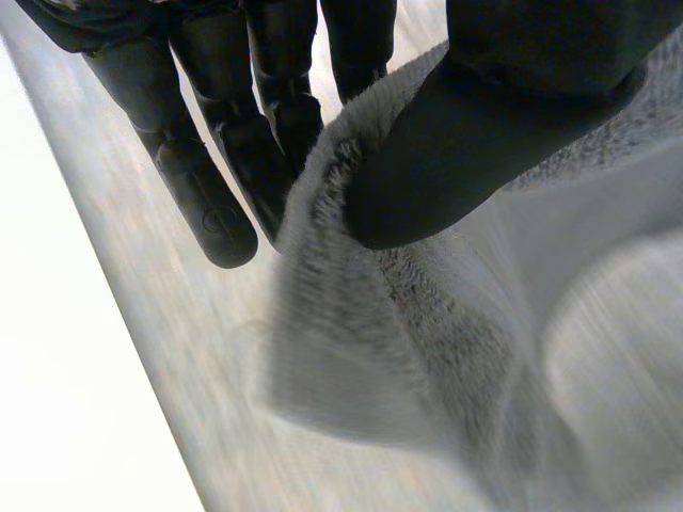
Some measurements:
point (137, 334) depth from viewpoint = 23.2in
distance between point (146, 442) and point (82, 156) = 17.2in
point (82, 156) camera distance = 25.3in
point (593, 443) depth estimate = 20.1in
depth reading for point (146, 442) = 21.9in
